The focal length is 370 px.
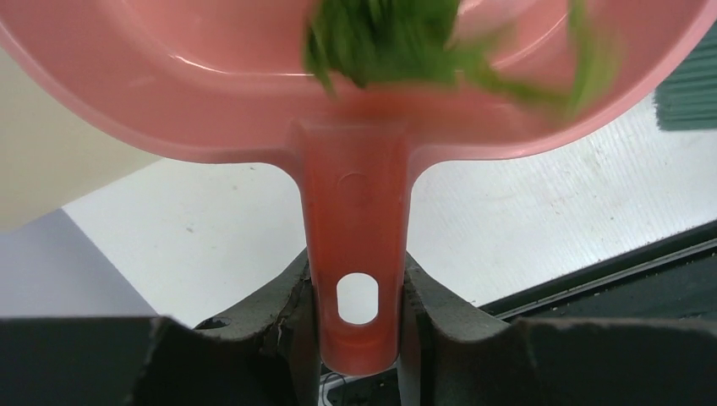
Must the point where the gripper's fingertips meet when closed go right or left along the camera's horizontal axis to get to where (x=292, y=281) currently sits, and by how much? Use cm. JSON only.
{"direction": "left", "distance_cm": 1.8}

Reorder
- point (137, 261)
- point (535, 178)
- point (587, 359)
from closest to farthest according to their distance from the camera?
1. point (587, 359)
2. point (535, 178)
3. point (137, 261)

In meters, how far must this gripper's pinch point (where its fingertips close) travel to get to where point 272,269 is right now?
0.350

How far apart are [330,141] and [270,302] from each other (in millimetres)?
40

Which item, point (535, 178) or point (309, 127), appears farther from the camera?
point (535, 178)

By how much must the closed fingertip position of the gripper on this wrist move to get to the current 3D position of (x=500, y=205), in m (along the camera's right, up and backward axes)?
(0.140, 0.020, -0.223)

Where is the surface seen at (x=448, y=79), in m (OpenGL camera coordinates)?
(0.022, 0.033, -0.096)

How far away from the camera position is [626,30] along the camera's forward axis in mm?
81

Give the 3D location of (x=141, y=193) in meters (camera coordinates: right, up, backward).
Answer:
(-0.288, 0.017, -0.472)

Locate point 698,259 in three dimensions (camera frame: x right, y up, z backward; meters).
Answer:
(0.327, -0.051, -0.353)

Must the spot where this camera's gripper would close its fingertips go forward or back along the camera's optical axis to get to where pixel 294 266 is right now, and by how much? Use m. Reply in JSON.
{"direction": "back", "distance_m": 0.036}

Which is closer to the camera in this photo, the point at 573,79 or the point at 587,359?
the point at 587,359

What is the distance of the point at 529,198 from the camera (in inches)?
14.30

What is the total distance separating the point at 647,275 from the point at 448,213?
21.2 centimetres

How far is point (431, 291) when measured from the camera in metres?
0.093

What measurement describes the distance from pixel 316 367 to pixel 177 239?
0.453 metres

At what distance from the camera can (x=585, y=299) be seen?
397 millimetres

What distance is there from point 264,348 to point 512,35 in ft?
0.303

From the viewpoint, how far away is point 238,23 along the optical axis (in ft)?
0.313

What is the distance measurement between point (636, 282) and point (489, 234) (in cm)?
15.9

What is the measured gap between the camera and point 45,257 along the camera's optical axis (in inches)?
19.82

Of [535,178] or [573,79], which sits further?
[535,178]

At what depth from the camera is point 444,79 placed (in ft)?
0.315

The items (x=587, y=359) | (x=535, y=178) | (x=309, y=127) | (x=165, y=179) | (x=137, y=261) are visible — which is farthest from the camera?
(x=137, y=261)

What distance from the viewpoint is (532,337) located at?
0.108 ft

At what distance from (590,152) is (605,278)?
14.3 centimetres

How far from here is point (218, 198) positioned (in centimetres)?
44.8
